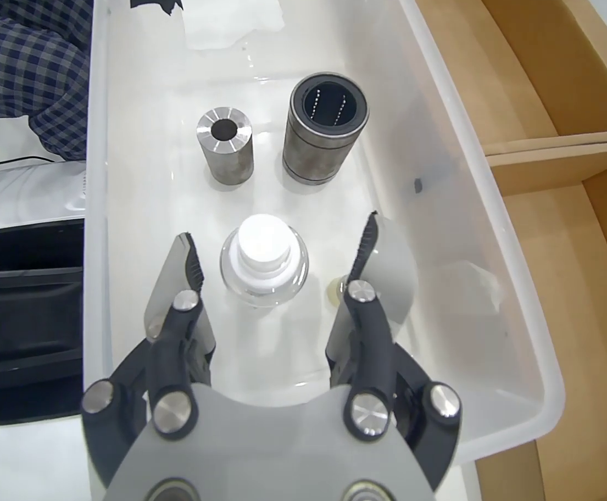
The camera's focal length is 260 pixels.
Tell which is farther away: the surface at (451, 87) or the smaller steel cylinder at (227, 144). Answer: the smaller steel cylinder at (227, 144)
How much distance separates the camera from the large black-rimmed bearing at (323, 128)? (in meters) Answer: around 0.157m
The surface at (341, 173) — depth? (in meters) Answer: around 0.232m
How far does the surface at (443, 399) lie from the point of view of this shot? (in meters) Answer: around 0.073m
How long would a straight line from the smaller steel cylinder at (227, 144) to the surface at (513, 327) be? (in meters) Answer: around 0.190m
